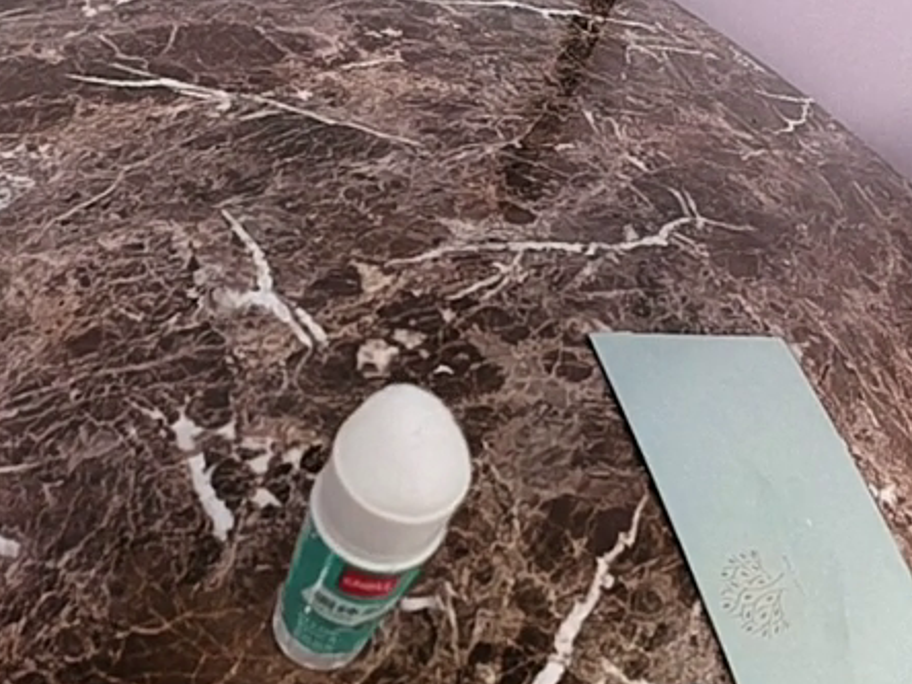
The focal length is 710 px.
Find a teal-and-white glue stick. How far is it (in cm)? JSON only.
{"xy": [393, 479], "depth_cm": 9.9}
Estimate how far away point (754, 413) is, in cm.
25.6
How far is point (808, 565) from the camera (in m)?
0.214
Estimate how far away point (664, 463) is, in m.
0.228
